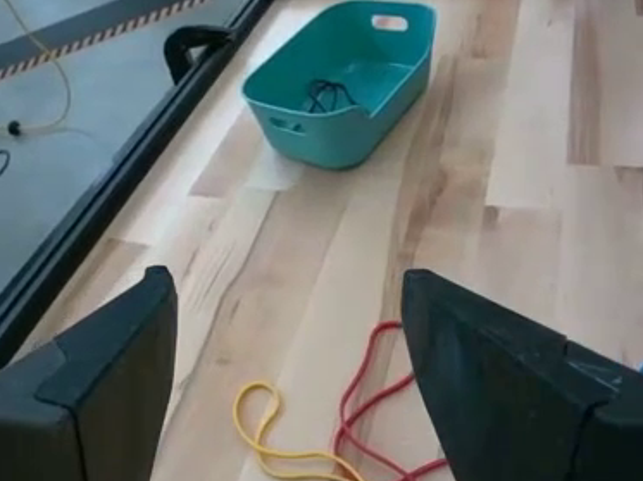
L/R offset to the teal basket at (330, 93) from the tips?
Roughly 6.6 centimetres right for the teal basket.
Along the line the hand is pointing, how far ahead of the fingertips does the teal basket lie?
The teal basket: 38.9 centimetres.
